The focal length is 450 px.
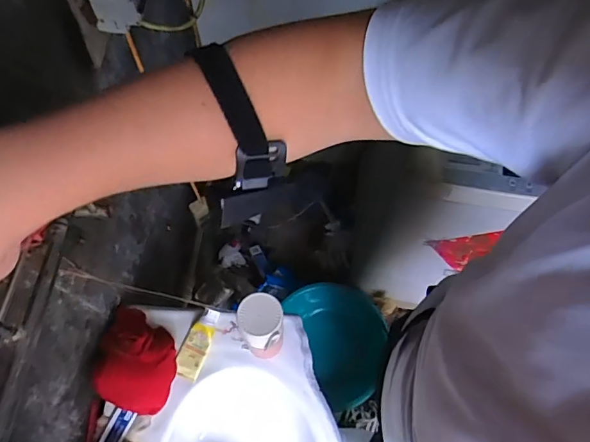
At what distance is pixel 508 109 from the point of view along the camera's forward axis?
26.2 centimetres

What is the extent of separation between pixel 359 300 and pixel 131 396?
0.911 m

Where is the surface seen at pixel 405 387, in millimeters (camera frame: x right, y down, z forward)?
(125, 188, 508)

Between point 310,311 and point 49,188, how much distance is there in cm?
123.1

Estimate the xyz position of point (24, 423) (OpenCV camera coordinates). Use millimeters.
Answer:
(-333, 249, 553)

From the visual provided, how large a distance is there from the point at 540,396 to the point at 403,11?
0.253 metres

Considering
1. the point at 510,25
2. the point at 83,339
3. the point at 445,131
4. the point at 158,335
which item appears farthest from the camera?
the point at 158,335

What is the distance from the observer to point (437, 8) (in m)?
0.279

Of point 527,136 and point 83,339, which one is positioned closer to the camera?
point 527,136

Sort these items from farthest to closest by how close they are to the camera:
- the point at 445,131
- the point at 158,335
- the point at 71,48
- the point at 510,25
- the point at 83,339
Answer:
the point at 158,335, the point at 83,339, the point at 71,48, the point at 445,131, the point at 510,25

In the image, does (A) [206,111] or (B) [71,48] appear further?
(B) [71,48]

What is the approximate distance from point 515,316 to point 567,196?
0.083 meters

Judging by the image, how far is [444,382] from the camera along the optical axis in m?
0.380

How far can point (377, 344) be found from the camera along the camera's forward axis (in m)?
1.542

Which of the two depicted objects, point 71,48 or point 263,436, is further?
point 263,436

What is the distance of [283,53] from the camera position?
0.968ft

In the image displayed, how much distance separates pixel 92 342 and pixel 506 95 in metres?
0.689

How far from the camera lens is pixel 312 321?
4.814ft

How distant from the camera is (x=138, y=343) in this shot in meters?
0.710

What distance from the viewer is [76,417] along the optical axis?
67.5 cm

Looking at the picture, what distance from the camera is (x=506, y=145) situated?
283 millimetres

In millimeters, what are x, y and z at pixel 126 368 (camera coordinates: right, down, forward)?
(-259, 225, 688)

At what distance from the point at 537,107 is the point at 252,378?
0.797m
